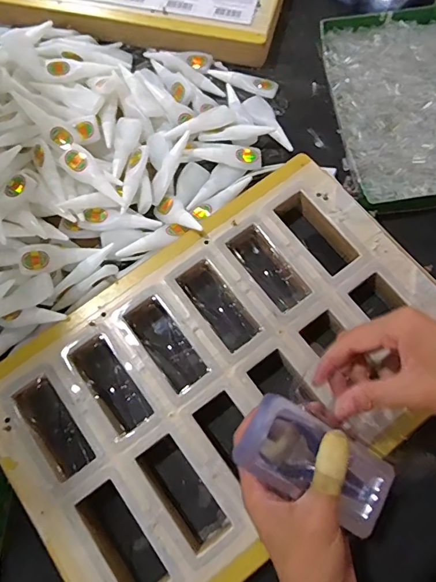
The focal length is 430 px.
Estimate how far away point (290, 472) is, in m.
0.29
